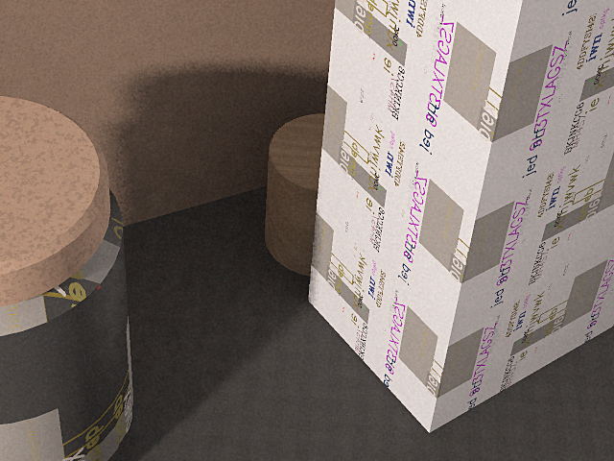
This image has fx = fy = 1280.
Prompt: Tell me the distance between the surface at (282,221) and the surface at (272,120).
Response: 0.042 m

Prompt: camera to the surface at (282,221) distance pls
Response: 0.431 m

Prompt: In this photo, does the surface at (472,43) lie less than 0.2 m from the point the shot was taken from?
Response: no

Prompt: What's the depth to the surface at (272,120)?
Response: 0.451 m

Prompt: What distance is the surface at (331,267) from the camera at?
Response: 0.410 m

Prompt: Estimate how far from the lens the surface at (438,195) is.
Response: 0.341 m

